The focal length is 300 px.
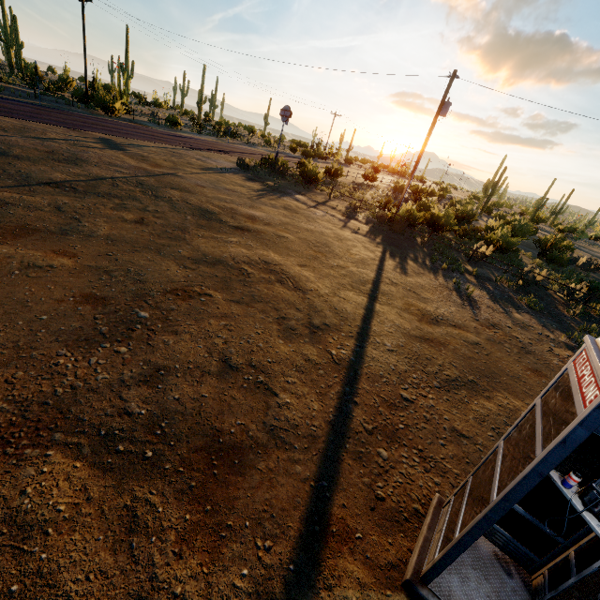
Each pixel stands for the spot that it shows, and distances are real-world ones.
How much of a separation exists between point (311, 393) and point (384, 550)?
215 cm

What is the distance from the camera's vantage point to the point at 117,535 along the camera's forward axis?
2695 millimetres

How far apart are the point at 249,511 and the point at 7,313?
4676 millimetres

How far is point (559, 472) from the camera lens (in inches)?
111

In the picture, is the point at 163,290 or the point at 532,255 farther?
the point at 532,255

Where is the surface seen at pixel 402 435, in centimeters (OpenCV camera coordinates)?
(157, 207, 459)

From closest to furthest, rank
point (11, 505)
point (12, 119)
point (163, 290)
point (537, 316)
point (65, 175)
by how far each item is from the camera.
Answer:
point (11, 505) < point (163, 290) < point (65, 175) < point (537, 316) < point (12, 119)

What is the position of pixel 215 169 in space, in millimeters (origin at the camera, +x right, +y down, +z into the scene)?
(-5263, -8113, 18609)

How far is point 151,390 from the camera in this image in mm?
4062

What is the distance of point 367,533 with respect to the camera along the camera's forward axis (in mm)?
3260

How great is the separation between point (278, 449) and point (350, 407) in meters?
1.42

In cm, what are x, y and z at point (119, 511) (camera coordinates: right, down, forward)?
(-172, 201, 285)

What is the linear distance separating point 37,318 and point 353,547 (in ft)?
17.8

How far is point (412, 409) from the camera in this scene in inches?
203

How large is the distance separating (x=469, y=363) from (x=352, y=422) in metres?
4.08

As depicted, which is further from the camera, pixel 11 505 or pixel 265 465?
pixel 265 465

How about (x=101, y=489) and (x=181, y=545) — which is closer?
(x=181, y=545)

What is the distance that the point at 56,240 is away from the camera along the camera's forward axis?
684 centimetres

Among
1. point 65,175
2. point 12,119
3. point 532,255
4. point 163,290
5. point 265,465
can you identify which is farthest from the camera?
point 532,255

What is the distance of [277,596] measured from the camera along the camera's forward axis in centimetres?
262

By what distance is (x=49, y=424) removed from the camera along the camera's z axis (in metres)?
3.36

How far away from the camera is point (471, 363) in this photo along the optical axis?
7074 mm

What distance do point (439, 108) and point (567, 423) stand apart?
765 inches
